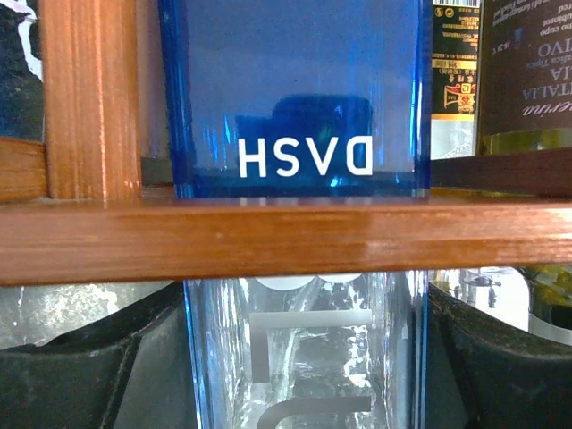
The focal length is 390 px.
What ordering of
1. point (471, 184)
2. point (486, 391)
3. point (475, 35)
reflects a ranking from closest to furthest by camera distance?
1. point (486, 391)
2. point (471, 184)
3. point (475, 35)

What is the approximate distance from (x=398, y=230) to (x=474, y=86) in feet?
0.599

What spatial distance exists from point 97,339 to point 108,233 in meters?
0.037

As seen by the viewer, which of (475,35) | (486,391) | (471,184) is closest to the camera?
(486,391)

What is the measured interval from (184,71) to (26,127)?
16.4cm

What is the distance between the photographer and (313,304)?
0.088 meters

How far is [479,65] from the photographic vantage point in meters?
0.125

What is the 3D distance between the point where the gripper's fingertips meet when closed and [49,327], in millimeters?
151

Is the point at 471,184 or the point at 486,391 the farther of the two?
the point at 471,184

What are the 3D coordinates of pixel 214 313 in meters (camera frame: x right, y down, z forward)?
(-0.016, 0.022, 0.088)

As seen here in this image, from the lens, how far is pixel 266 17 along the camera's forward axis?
7.2cm

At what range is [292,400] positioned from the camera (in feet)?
0.303

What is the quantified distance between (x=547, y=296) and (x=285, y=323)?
3.57 inches

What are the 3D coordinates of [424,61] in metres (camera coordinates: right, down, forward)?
(0.028, -0.031, 0.076)

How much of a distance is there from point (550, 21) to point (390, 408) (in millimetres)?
109

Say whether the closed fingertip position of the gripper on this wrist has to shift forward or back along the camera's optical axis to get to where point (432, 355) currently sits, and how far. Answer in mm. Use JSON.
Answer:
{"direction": "back", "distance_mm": 58}

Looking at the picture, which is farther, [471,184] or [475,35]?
[475,35]

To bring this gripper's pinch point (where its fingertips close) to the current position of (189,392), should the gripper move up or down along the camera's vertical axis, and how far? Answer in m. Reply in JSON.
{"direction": "down", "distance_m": 0.028}

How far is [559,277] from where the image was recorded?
0.368 ft

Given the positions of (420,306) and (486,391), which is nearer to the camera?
(486,391)

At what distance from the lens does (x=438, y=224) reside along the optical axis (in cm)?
4.9

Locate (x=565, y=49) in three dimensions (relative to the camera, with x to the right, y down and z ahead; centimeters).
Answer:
(7.2, -4.3, 9.4)

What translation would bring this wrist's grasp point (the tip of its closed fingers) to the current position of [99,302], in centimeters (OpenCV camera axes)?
(-11.5, 3.2, 7.9)

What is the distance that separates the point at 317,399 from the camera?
9.3 centimetres

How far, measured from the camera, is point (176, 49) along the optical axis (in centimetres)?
7.3

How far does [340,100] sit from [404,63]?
0.015 metres

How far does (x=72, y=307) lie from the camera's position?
0.218 m
